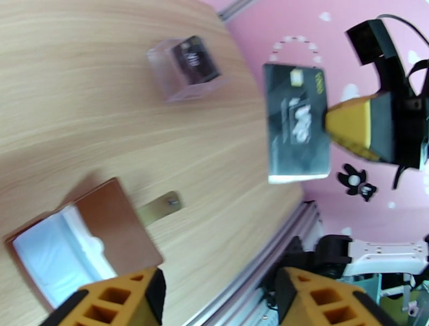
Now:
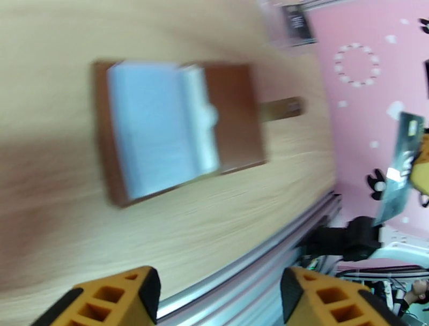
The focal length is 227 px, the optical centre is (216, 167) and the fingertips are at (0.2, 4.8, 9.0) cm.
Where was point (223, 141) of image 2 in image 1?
[115, 260]
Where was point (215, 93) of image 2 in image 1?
[93, 222]
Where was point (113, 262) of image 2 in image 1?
out of view
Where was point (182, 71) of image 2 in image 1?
[60, 216]
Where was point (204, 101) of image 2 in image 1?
[87, 234]
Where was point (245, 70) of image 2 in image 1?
[112, 187]
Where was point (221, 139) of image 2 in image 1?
[112, 259]
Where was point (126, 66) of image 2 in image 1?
[24, 234]
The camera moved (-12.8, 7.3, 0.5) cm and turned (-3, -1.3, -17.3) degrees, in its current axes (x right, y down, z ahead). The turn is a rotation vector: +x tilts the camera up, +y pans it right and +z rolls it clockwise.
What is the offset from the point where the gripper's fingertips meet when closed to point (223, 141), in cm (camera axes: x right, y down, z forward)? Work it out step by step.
In image 1: (115, 260)
Lens distortion: too large to triangulate
Depth by eye ~ 20.2 cm
Right of the camera = (x - centre x) * depth / focal length = (223 - 216) * 20.2 / 227 = 0.6 cm
Down from the camera = (y - centre y) * depth / focal length = (141 - 167) * 20.2 / 227 = -2.3 cm
Offset = (right, down, depth) - fingertips = (0.6, -2.3, 20.2) - (0.2, 4.8, 9.0) = (0.4, -7.1, 11.2) cm
Between the fingers? no
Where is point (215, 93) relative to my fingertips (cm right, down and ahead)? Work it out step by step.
In image 1: (93, 222)
Lens distortion: too large to triangulate
Depth by eye ~ 19.6 cm
Right of the camera ~ -0.1 cm
Down from the camera ~ -6.7 cm
Offset = (right, down, depth) - fingertips = (-0.1, -6.7, 19.6) - (0.2, 4.8, 9.0) = (-0.3, -11.5, 10.6) cm
Between the fingers? no
